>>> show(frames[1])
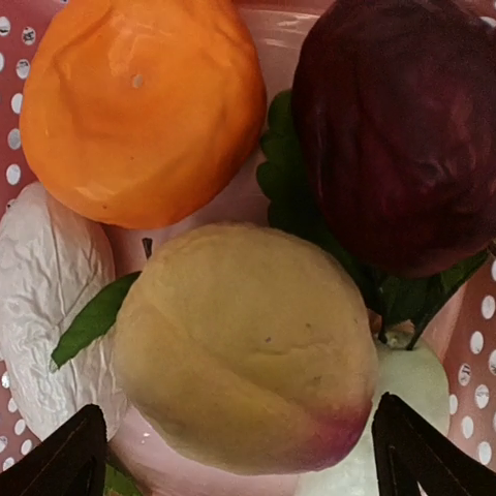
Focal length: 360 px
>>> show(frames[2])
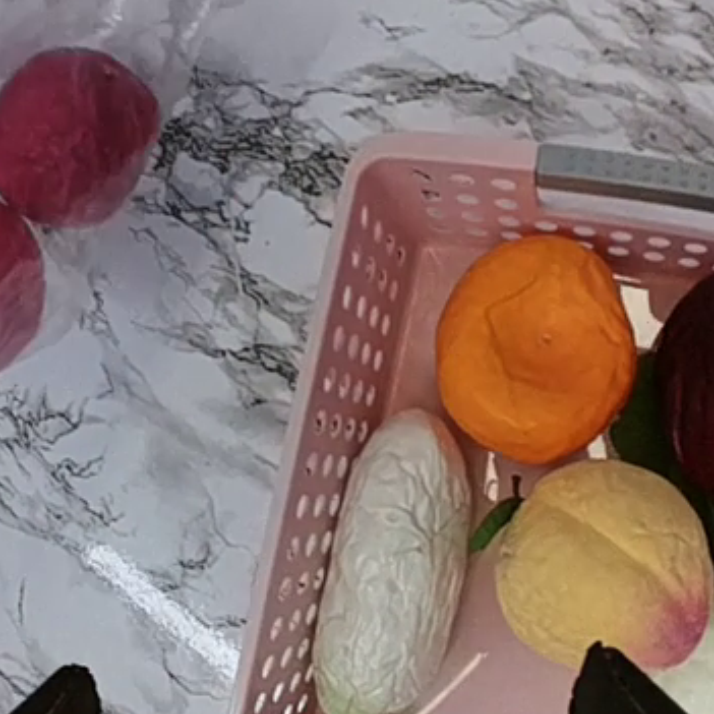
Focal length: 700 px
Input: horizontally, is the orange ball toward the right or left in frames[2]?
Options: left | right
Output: right
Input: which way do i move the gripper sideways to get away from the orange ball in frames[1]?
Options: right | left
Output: right
